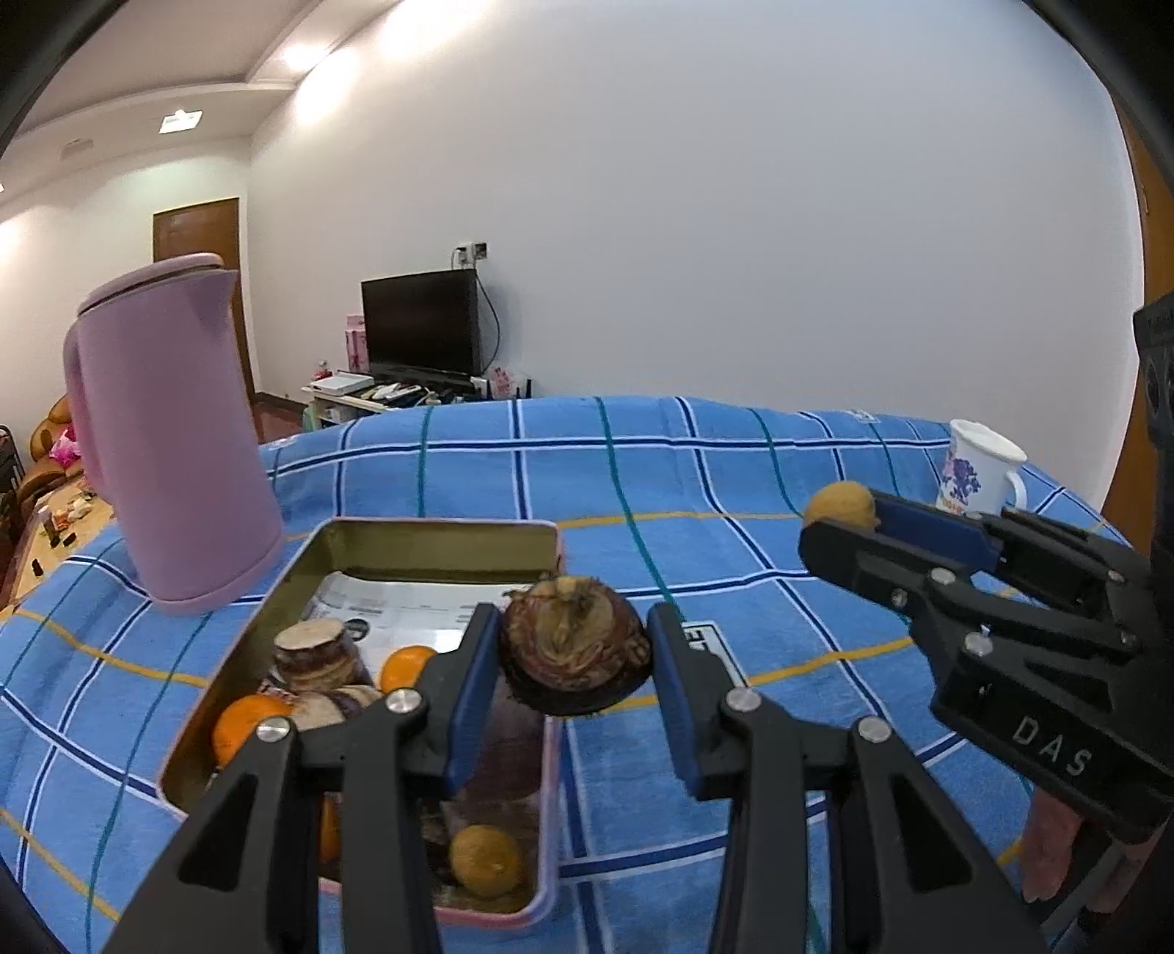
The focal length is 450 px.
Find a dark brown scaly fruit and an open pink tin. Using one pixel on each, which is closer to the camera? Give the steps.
Dark brown scaly fruit: pixel (577, 643), depth: about 10.3 cm
Open pink tin: pixel (434, 544), depth: about 25.4 cm
Depths: 10.3 < 25.4
Closer to the camera: dark brown scaly fruit
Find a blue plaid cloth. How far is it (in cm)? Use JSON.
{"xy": [734, 478], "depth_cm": 37.5}
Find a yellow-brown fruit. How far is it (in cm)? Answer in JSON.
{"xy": [485, 859], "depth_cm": 10.8}
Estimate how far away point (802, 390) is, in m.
1.196
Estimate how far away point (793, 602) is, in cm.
25.2
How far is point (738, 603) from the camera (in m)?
0.256
